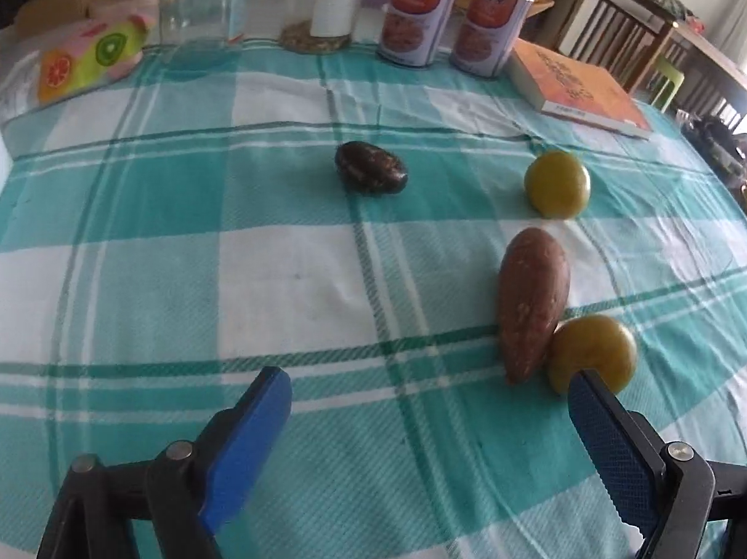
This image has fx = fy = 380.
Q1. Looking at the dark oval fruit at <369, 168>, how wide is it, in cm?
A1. 3.1

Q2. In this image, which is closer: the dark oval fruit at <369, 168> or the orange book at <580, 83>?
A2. dark oval fruit

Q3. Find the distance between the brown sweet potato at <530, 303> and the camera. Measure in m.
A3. 0.183

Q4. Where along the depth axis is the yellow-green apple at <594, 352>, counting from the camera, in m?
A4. 0.168

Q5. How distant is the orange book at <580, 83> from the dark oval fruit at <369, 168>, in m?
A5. 0.357

